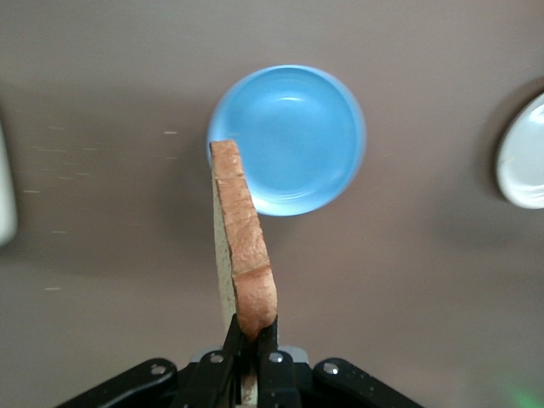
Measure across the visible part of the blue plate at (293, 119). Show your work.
Real size ≈ 20.0 cm
Opposite edges: (249, 75), (336, 197)
Size in pixels = √((336 − 249)² + (197 − 75)²) = 150 px
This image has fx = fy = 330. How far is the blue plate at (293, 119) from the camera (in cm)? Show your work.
Distance = focal length × real size ÷ size in pixels = 330 × 20.0 ÷ 150 = 44.0 cm
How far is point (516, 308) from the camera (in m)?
0.671
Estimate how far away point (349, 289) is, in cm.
58.3
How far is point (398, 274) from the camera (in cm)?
58.5
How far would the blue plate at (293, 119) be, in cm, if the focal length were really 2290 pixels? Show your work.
Distance = focal length × real size ÷ size in pixels = 2290 × 20.0 ÷ 150 = 305.3 cm
